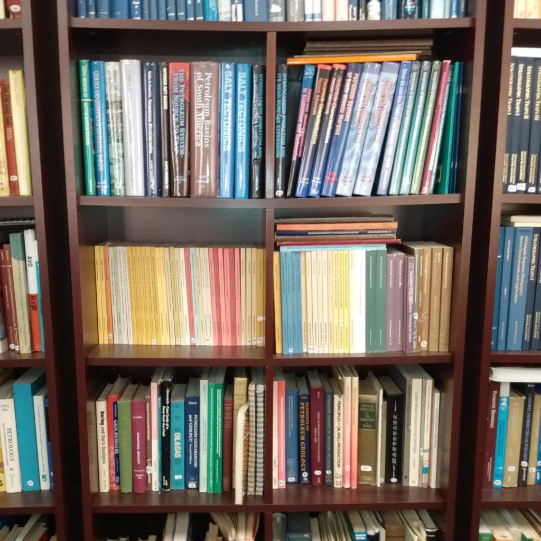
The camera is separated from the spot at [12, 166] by 1.512 meters.
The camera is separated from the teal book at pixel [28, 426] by 1.599 meters.
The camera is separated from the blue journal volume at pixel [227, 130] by 1.506 meters.
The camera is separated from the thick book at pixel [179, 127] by 1.508 meters.
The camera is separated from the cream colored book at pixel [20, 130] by 1.501 meters.
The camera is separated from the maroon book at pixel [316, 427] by 1.620 meters.
